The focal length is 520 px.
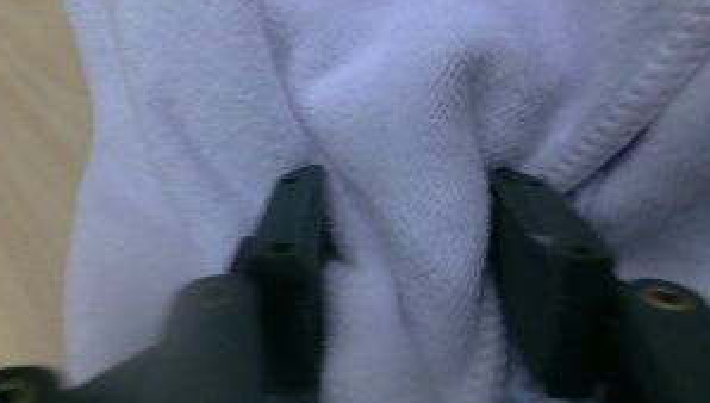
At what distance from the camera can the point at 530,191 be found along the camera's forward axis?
91mm

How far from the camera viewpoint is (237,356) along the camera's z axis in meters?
0.060

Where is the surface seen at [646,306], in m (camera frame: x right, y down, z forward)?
(0.038, 0.014, 0.067)

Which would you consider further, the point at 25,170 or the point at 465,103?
the point at 25,170

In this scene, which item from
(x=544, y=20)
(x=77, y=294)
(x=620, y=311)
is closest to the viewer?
(x=620, y=311)

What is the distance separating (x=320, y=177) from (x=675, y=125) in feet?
0.212

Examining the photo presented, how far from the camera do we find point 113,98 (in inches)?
6.52

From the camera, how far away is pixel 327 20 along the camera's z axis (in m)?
0.120

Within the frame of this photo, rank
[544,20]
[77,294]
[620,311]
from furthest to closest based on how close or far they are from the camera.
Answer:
[77,294], [544,20], [620,311]

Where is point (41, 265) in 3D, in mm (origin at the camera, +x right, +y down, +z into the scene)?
(-92, 19, 154)

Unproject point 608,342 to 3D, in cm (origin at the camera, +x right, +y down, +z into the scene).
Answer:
(3.6, 2.0, 7.3)

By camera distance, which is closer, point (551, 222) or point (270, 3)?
point (551, 222)

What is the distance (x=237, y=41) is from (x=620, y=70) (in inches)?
3.02

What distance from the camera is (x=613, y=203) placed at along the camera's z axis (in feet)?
0.317

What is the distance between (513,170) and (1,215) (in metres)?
0.159

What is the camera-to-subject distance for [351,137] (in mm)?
99

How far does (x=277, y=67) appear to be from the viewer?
11.6cm

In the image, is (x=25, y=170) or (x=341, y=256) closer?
(x=341, y=256)

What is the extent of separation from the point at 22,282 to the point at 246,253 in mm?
112

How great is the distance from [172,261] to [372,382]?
0.215 ft

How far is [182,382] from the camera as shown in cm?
5.7

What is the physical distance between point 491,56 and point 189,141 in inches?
2.74

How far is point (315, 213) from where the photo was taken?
8.9cm
